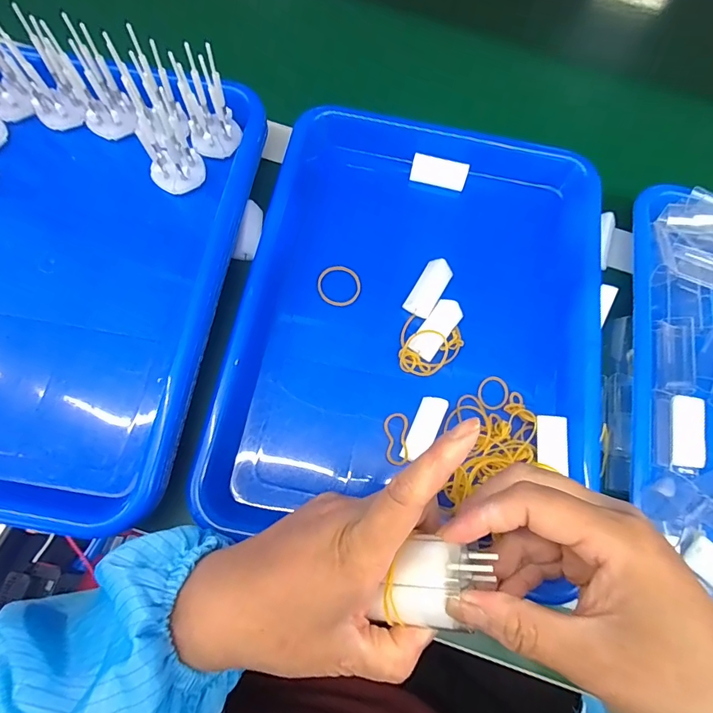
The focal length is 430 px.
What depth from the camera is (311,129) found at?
1.128 ft

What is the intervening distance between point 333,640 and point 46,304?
0.28 meters

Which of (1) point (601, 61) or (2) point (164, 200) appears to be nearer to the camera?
(2) point (164, 200)

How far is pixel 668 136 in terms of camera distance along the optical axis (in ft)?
5.08

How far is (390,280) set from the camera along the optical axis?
1.113 ft

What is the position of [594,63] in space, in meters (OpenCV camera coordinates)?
(0.903, -1.110, 1.640)

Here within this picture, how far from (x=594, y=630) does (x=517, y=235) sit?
0.941ft

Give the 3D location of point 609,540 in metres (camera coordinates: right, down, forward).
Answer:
(0.098, 0.071, 0.167)

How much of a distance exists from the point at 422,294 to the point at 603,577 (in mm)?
210

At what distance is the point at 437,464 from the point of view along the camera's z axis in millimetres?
177

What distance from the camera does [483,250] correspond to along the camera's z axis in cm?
35.8

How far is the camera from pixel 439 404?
0.963ft

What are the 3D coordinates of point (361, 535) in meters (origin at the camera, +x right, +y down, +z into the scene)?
(0.002, 0.076, 0.184)

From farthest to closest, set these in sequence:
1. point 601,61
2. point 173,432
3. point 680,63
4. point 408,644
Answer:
point 601,61
point 680,63
point 173,432
point 408,644

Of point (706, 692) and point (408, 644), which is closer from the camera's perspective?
point (706, 692)

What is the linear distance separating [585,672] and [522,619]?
0.03 meters

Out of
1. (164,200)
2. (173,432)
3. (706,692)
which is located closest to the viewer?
(706,692)

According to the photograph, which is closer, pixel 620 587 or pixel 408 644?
pixel 620 587

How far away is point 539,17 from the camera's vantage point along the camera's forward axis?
1625 millimetres

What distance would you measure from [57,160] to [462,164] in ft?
1.06

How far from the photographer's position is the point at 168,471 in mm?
257

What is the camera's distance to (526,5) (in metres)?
1.62

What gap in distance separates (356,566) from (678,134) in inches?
77.51
